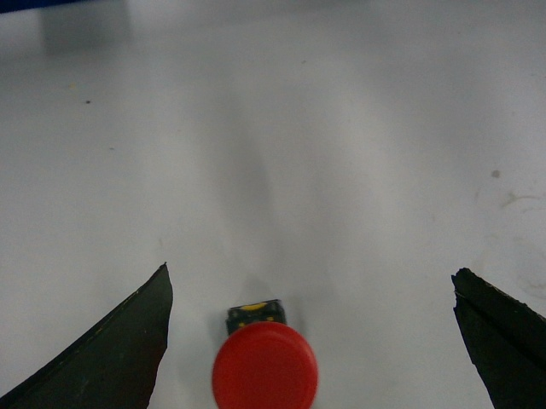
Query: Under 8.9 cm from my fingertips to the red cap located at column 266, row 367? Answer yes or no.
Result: Yes
